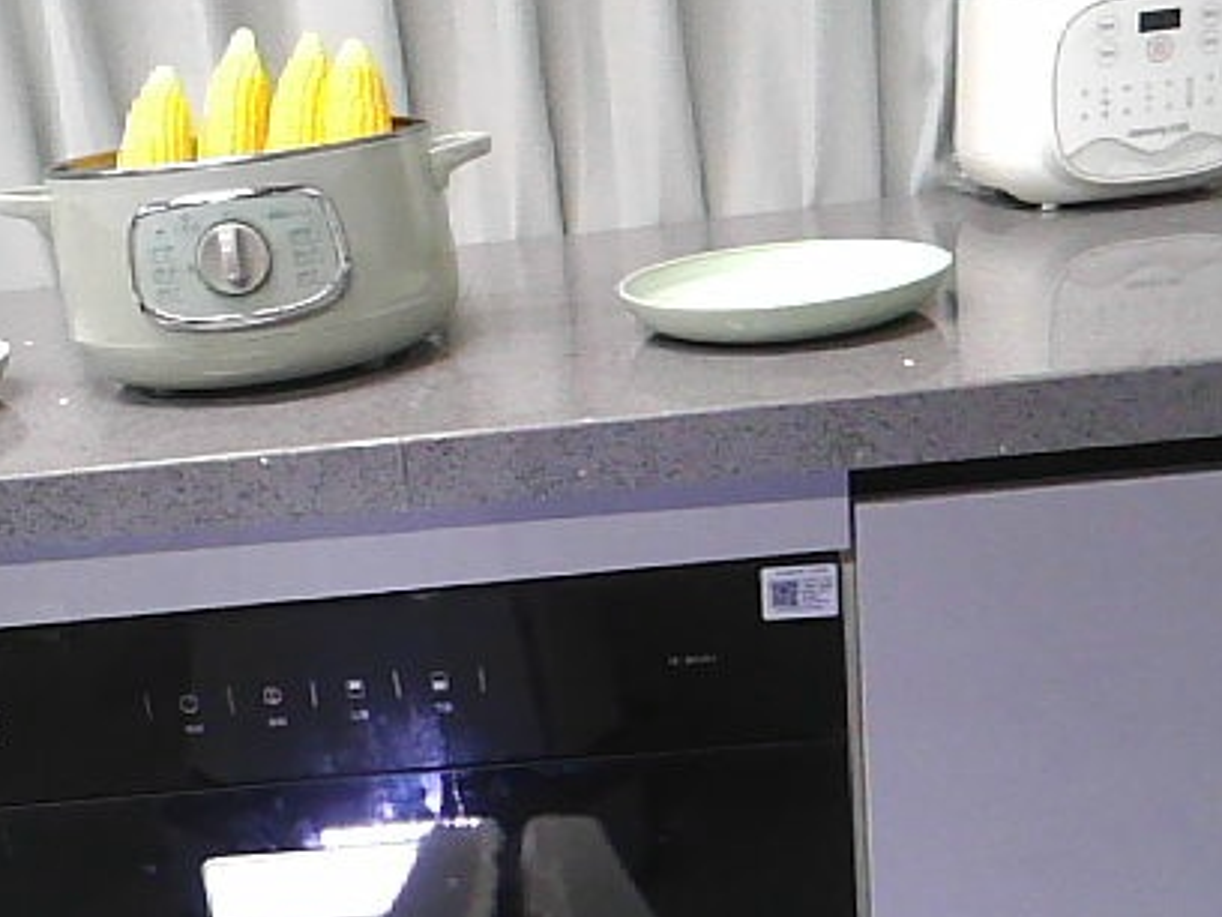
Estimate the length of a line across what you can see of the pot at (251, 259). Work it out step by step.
Real size ≈ 12.3 cm
Endpoints: (240, 156), (265, 380)
Apparent size = √((265 − 240)² + (380 − 156)²) = 225 px
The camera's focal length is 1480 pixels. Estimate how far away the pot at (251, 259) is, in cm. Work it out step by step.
Depth = focal length × real size ÷ apparent size = 1480 × 12.3 ÷ 225 = 80.9 cm
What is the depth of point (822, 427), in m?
0.741
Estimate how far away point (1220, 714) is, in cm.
79.7
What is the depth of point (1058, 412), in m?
0.732
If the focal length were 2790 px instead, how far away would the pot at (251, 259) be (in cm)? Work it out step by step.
Depth = focal length × real size ÷ apparent size = 2790 × 12.3 ÷ 225 = 152.5 cm
